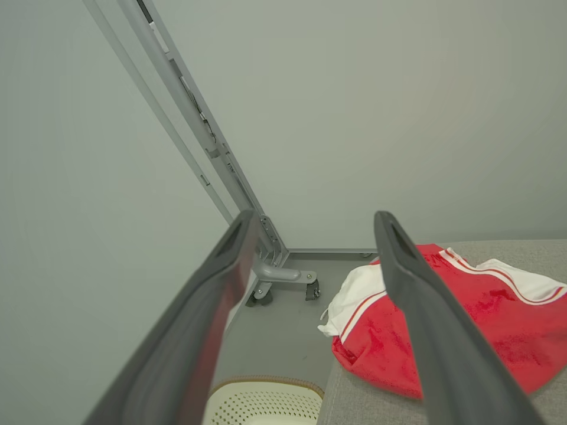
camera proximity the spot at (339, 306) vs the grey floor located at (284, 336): spot at (339, 306)
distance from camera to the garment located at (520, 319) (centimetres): 26.3
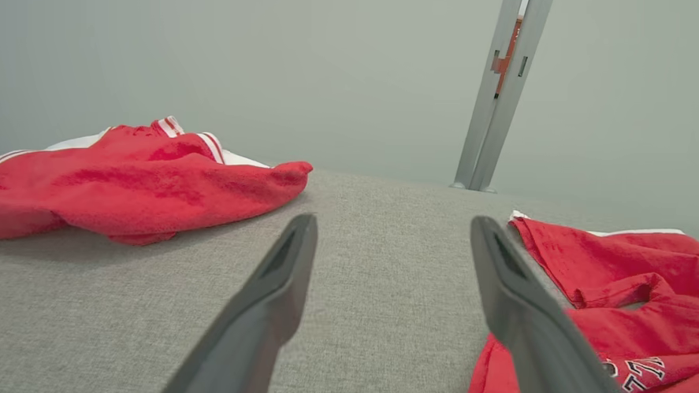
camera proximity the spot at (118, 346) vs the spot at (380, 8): spot at (118, 346)
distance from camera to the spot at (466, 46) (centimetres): 65.5
